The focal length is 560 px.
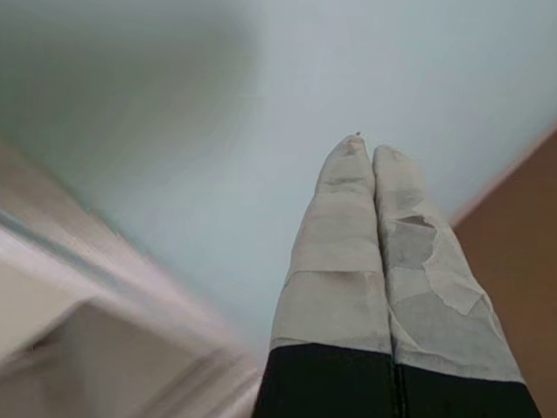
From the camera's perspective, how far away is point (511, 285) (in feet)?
3.175

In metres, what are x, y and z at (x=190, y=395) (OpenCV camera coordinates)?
(-0.128, 0.274, 0.847)

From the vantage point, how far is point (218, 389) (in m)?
0.843

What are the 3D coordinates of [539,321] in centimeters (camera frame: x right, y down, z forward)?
(45.1, 19.3, 94.3)

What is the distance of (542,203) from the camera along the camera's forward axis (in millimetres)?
1028

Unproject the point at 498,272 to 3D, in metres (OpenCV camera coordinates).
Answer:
(0.392, 0.112, 0.978)

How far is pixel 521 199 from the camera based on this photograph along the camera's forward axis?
103.1 centimetres

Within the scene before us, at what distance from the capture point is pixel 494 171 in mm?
895

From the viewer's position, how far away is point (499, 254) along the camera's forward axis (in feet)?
3.251

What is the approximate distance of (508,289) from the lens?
96.5 cm

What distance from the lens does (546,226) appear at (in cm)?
101.1

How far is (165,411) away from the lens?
84.1 cm
